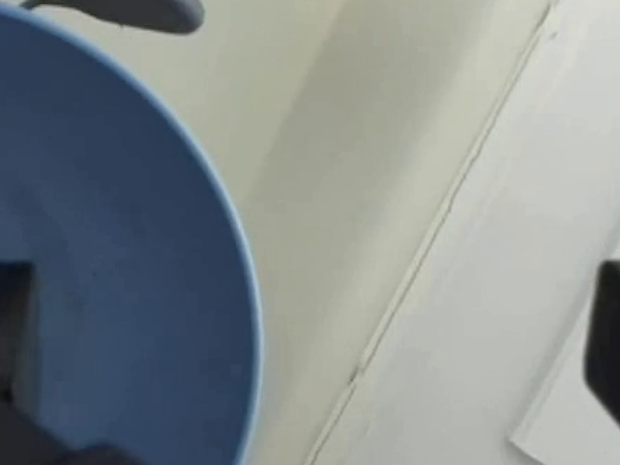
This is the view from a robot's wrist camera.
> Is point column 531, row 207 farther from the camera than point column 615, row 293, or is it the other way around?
point column 531, row 207
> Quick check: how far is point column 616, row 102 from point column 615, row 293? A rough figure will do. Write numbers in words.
twelve inches
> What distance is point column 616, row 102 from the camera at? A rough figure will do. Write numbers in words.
eighteen inches
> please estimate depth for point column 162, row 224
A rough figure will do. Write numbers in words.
ten inches
